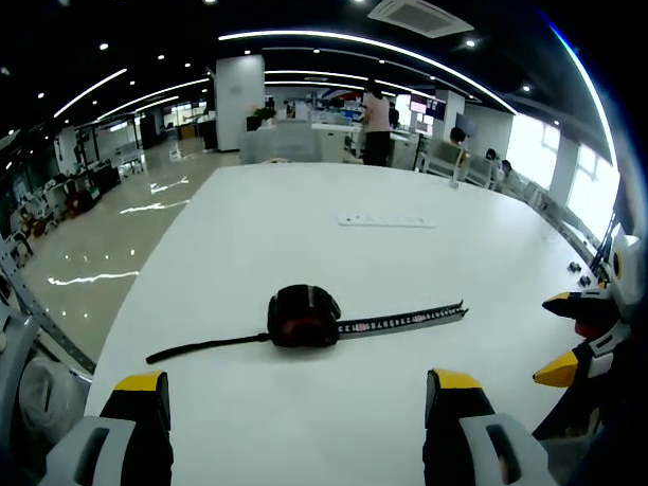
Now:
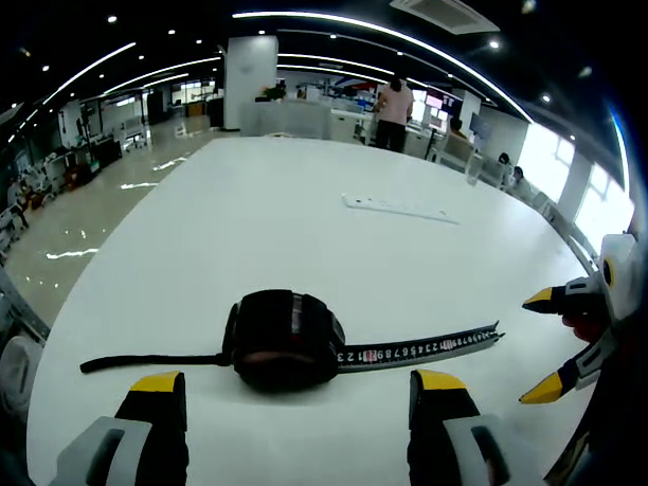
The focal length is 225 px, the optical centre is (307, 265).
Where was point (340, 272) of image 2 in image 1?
[336, 275]
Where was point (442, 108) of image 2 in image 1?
[426, 112]
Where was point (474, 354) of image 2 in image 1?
[444, 325]
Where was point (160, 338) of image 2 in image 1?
[212, 329]
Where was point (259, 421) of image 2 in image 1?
[291, 374]
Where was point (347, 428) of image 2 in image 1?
[349, 375]
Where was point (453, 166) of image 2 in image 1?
[441, 170]
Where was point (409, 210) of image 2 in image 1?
[391, 221]
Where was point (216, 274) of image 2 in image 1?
[248, 283]
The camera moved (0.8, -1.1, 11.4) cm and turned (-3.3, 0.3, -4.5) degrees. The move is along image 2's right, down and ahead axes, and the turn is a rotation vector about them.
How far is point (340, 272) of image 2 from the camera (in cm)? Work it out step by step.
Same point in image 1: (336, 275)
Lens distortion: small
With the camera's turn undone = (336, 275) rotated by (3.3, -0.3, 4.5) degrees = (334, 264)
Parallax in y = 264 - 272 = -8 px, too small to triangulate
Depth ~ 28.9 cm
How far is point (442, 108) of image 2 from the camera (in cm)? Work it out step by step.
Same point in image 1: (426, 112)
Lens distortion: too large to triangulate
Depth ~ 259.2 cm
